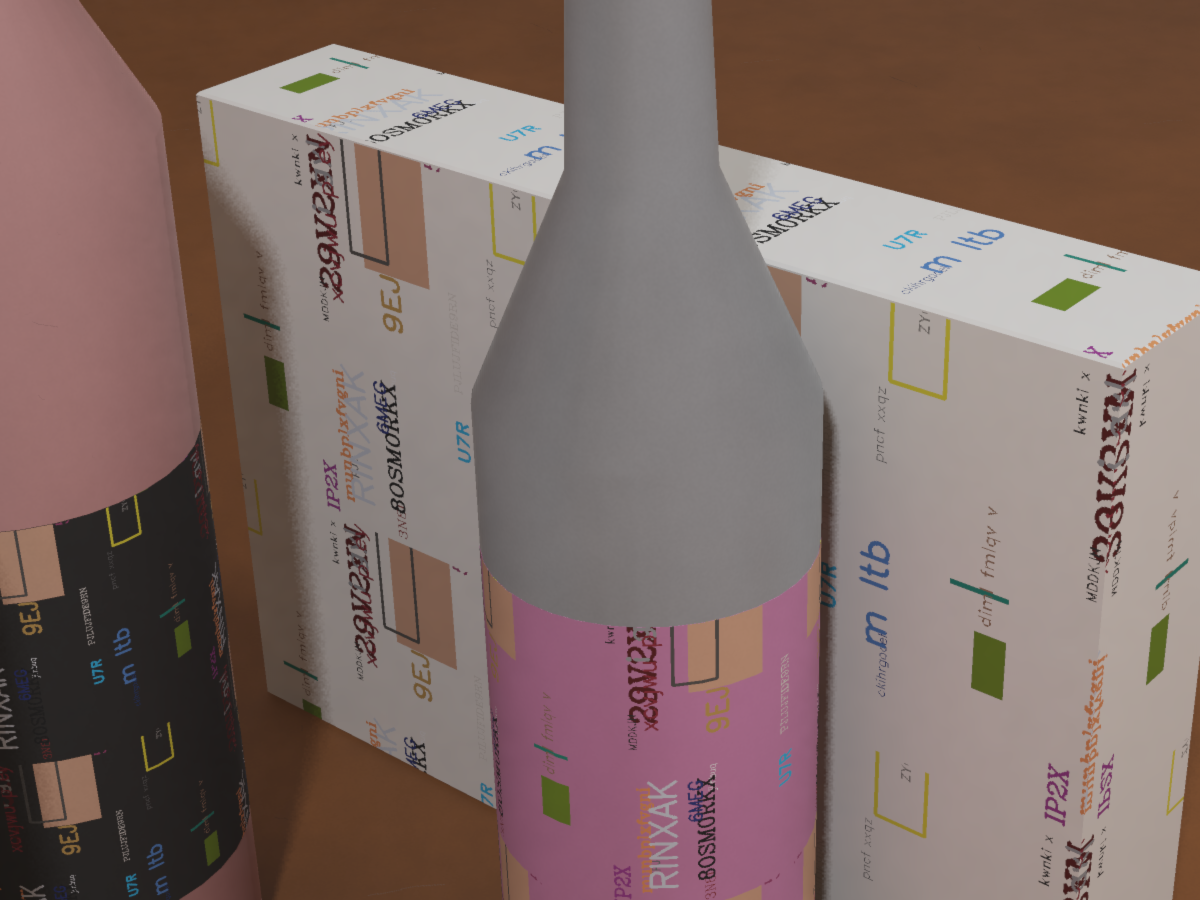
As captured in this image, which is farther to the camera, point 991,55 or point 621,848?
point 991,55

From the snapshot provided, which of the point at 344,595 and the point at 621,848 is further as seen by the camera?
the point at 344,595

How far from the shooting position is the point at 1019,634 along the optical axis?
1.657ft

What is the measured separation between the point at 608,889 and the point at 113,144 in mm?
197

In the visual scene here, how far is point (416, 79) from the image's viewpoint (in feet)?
2.066

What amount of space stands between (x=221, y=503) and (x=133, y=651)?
0.987ft

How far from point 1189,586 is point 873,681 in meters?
0.077

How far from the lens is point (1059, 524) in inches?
19.13

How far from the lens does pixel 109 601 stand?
1.718 ft

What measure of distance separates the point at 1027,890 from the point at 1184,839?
127mm

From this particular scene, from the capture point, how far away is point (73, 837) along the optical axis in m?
0.547

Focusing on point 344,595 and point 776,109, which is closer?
point 344,595

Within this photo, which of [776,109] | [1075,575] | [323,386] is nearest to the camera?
[1075,575]

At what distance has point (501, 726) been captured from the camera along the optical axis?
511 mm

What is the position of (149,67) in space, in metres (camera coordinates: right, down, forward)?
(-0.254, -0.216, 1.277)

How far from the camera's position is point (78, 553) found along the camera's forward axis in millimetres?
514

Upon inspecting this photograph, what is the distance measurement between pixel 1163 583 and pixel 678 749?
0.118 m

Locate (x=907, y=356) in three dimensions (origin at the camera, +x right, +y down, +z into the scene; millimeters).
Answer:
(67, -20, 496)

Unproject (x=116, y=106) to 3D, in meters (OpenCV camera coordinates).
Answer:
(-0.105, -0.075, 0.493)

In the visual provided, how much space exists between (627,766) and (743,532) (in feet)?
0.200

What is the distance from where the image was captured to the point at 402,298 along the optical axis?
1.974ft

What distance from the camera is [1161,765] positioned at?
0.542m

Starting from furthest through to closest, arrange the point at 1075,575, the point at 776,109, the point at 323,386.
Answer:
the point at 776,109
the point at 323,386
the point at 1075,575
